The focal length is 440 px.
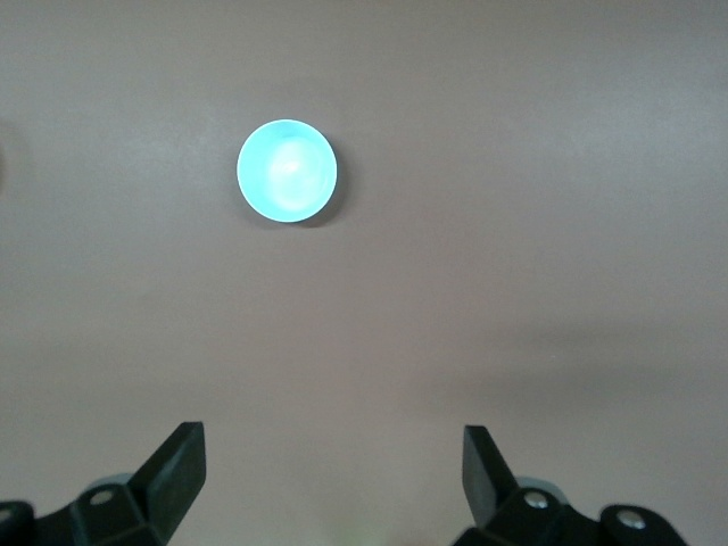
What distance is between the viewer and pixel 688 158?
0.540m

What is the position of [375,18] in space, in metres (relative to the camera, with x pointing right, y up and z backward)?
(0.011, 0.312, -0.533)

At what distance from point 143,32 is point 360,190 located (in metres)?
0.334

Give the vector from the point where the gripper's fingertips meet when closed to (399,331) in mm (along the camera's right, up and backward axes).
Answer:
(54, -15, -418)

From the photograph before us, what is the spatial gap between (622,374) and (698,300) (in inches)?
5.28

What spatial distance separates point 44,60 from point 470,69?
0.537 metres

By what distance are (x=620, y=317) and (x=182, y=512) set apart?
0.581 m

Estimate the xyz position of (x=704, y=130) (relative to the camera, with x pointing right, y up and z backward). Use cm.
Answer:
(41.4, 17.7, -53.5)

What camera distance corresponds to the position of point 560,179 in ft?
1.802

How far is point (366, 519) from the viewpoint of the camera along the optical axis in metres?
0.620

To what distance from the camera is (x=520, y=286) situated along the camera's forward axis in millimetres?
568

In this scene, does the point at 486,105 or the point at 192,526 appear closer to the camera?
the point at 486,105

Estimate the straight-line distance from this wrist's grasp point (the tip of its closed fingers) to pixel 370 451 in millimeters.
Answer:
479

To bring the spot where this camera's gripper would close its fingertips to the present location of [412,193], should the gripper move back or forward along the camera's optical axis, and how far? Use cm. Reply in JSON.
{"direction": "forward", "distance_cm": 39.5}

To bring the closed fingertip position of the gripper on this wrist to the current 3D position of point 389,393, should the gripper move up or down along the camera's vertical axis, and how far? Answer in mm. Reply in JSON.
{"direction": "down", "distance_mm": 100}

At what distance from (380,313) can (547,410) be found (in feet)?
0.854

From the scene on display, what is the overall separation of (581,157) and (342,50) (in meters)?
0.325

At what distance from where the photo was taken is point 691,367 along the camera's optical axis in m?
0.572

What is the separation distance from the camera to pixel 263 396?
0.602 meters

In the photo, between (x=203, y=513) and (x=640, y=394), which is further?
(x=203, y=513)

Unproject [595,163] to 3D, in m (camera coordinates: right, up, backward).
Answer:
(0.285, 0.139, -0.545)

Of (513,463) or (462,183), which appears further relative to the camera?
(513,463)

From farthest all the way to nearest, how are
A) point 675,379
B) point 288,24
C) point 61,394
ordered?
point 61,394 > point 675,379 > point 288,24

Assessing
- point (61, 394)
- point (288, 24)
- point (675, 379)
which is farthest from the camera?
point (61, 394)

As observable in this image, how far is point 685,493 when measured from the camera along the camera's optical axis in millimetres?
594

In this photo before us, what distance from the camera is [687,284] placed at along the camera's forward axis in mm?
559

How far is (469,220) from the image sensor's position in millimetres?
560
